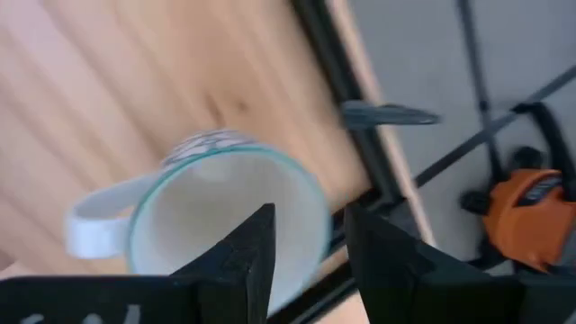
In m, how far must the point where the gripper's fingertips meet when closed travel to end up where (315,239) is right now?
0.049

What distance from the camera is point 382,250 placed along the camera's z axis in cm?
7.4

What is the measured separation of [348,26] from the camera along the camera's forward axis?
0.738ft

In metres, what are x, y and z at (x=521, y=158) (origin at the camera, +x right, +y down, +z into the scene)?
(1.175, -0.022, 1.459)

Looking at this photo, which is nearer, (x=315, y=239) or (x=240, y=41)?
(x=315, y=239)

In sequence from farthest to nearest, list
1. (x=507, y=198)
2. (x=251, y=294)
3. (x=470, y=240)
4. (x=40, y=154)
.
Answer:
(x=470, y=240), (x=507, y=198), (x=40, y=154), (x=251, y=294)

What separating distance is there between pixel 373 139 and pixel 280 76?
0.094 m

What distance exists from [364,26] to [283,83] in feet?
3.083

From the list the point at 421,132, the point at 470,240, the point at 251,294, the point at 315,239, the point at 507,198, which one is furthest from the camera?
the point at 470,240

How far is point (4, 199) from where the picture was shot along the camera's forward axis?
0.183 m

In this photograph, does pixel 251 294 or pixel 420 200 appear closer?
pixel 251 294

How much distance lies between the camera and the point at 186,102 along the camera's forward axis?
0.671ft

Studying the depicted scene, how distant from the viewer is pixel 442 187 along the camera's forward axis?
1.322m

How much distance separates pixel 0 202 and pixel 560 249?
5.998 feet

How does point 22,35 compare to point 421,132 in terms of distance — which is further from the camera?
point 421,132

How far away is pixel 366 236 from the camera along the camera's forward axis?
0.275 ft

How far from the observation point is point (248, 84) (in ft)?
0.707

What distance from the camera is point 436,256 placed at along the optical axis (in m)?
0.066

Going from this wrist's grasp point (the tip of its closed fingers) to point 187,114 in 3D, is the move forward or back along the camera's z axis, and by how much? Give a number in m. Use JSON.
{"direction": "forward", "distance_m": 0.098}

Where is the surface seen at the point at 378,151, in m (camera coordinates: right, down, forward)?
(0.077, -0.010, 0.251)

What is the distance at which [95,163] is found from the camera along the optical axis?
0.196 metres

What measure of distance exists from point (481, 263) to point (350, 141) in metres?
1.641

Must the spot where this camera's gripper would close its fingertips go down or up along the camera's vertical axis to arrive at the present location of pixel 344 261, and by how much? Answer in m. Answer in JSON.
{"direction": "down", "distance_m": 0.077}

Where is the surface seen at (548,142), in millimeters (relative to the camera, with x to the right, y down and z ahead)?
(1294, -102, 1440)

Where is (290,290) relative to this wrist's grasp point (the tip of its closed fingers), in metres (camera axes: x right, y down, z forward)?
(-0.010, 0.046, 0.039)

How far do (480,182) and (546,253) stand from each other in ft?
1.395

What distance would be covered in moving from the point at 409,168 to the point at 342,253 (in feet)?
3.462
